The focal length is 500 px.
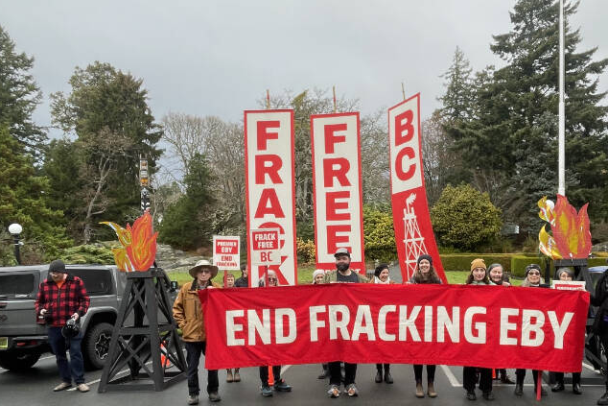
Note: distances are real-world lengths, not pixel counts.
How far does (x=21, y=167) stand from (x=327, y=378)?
79.3 ft

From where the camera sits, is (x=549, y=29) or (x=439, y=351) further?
(x=549, y=29)

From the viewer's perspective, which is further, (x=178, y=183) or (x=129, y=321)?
(x=178, y=183)

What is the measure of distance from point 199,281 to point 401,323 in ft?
9.06

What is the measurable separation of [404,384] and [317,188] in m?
4.27

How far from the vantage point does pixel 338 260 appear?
695cm

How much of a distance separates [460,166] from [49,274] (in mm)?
32351

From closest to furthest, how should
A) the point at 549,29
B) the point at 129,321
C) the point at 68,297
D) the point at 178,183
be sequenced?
the point at 68,297 < the point at 129,321 < the point at 549,29 < the point at 178,183

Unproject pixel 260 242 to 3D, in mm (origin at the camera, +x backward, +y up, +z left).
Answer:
(-9537, -775, 789)

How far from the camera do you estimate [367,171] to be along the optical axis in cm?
3279

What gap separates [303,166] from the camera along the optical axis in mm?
32502

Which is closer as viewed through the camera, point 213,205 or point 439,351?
point 439,351

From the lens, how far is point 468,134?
32855mm

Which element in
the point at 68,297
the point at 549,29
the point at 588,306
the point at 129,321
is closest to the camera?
the point at 588,306

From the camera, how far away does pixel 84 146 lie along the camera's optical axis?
37.9m

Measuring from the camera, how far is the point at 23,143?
138 ft

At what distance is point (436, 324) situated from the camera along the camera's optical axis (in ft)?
19.7

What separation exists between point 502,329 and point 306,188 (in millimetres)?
27116

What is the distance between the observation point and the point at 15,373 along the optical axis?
868cm

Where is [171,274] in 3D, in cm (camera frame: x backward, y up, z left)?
(-2678, -389, 687)

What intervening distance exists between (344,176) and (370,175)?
78.4 ft

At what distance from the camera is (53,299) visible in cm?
721

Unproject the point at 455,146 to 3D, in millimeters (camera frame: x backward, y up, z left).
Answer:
(-33645, 3815, -10457)
